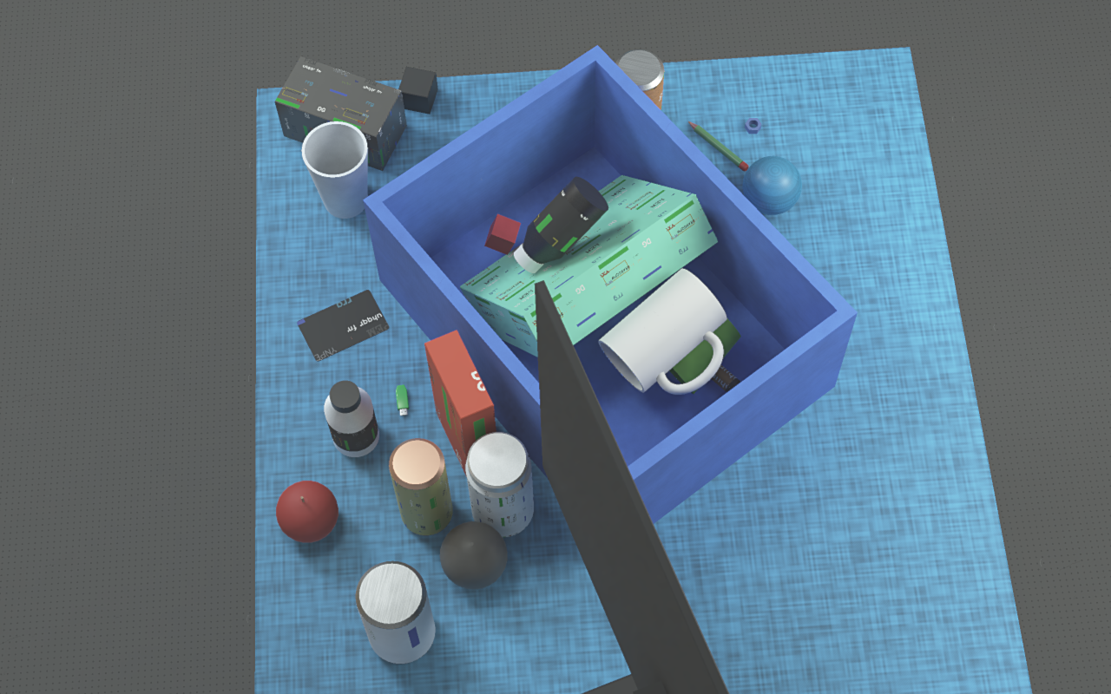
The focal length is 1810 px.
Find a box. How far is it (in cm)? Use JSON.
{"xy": [597, 264], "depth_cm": 179.0}
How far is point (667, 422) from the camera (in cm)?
187.6
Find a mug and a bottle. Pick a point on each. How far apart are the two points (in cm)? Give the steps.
Mug: pixel (667, 334), depth ~ 177.2 cm
Bottle: pixel (561, 225), depth ~ 179.3 cm
Gap in the image plane ~ 15.0 cm
Depth gap = 179.3 - 177.2 = 2.1 cm
Total distance = sqrt(gap in the image plane**2 + depth gap**2) = sqrt(15.0**2 + 2.1**2) = 15.1 cm
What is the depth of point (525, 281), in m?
1.83
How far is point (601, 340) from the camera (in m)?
1.79
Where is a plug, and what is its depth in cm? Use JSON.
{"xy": [402, 400], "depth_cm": 188.8}
